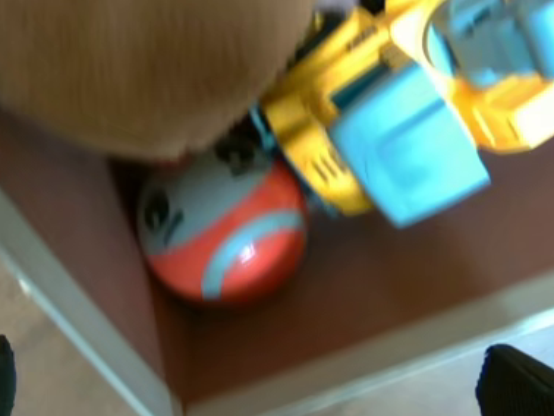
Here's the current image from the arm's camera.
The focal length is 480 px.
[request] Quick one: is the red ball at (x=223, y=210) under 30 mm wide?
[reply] no
